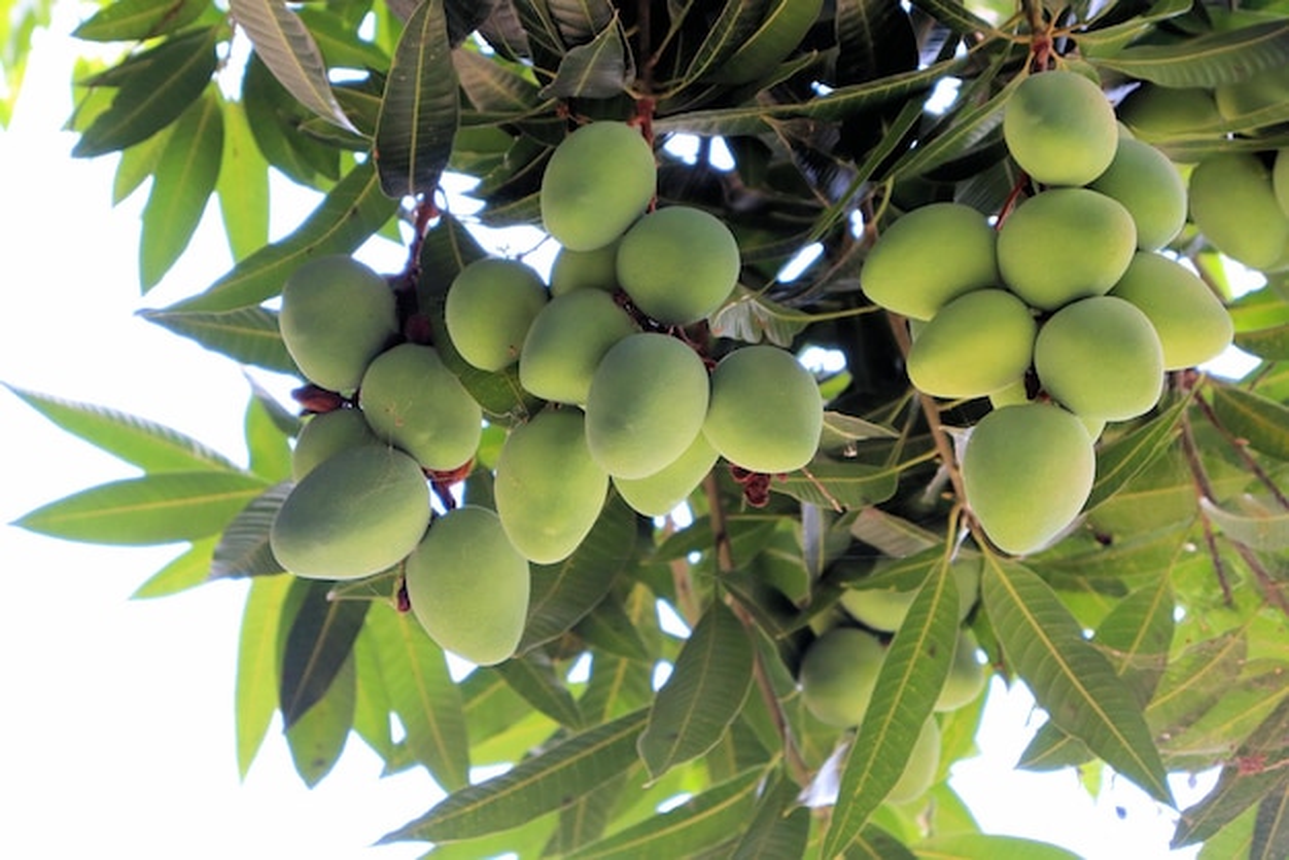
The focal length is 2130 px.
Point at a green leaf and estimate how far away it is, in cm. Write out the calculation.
Pixel: (532, 784)
Edges: (381, 842), (643, 729)
Apparent size = √((643 - 381)² + (842 - 729)²) = 285 px
Actual size ≈ 19.7 cm
Distance = focal length × actual size / apparent size = 2130 × 19.7 / 285 = 147.2 cm
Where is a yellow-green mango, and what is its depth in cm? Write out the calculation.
Pixel: (470, 587)
Edges: (454, 509), (489, 665)
Apparent size = √((489 - 454)² + (665 - 509)²) = 160 px
Actual size ≈ 8.4 cm
Distance = focal length × actual size / apparent size = 2130 × 8.4 / 160 = 111.8 cm
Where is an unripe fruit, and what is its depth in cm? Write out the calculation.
Pixel: (353, 515)
Edges: (274, 556), (423, 476)
Apparent size = √((423 - 274)² + (556 - 476)²) = 169 px
Actual size ≈ 8.6 cm
Distance = focal length × actual size / apparent size = 2130 × 8.6 / 169 = 108.4 cm
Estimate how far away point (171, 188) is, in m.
1.779
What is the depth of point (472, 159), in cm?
141.4
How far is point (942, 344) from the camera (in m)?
1.091
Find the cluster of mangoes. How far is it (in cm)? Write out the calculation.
Pixel: (1051, 305)
Edges: (1009, 552), (1088, 79)
Apparent size = √((1088 - 1009)² + (552 - 79)²) = 480 px
Actual size ≈ 24.6 cm
Distance = focal length × actual size / apparent size = 2130 × 24.6 / 480 = 109.2 cm
